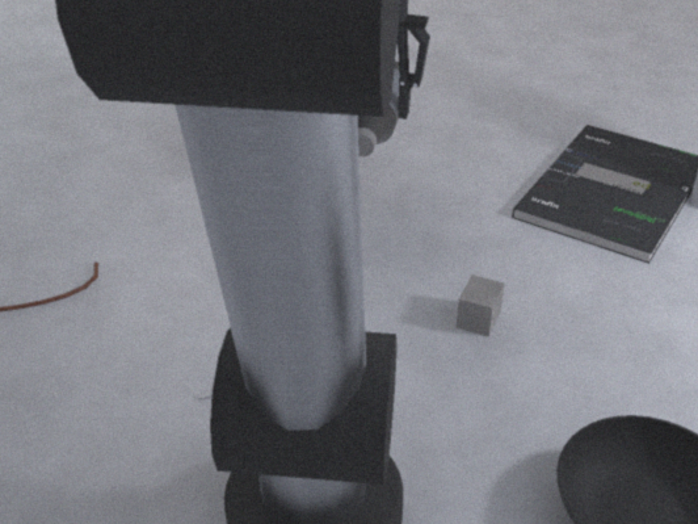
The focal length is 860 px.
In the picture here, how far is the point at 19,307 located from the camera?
89.9cm

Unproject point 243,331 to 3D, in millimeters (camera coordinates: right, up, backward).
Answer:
(-60, -39, -492)

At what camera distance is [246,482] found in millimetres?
678

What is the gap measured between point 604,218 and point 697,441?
0.359m

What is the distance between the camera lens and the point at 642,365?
32.58 inches

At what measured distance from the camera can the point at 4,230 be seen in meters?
1.015

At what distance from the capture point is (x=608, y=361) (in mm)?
832

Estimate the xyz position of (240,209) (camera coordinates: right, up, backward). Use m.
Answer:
(-0.050, 0.024, -0.402)

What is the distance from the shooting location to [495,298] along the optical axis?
33.49 inches

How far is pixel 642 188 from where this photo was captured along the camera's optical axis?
1.055 metres

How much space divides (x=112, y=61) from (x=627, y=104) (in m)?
1.073

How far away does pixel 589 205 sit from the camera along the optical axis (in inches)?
40.38

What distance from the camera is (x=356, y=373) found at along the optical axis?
0.546 metres

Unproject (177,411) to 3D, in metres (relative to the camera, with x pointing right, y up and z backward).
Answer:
(-0.155, -0.136, -0.786)
